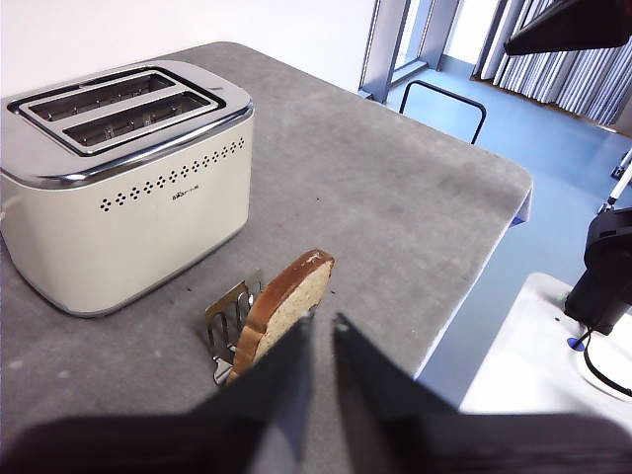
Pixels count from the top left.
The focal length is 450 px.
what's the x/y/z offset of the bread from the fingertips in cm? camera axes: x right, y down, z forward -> (-2.6, 2.1, 20.1)
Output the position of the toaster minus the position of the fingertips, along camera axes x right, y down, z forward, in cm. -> (-16.3, -6.8, 24.7)
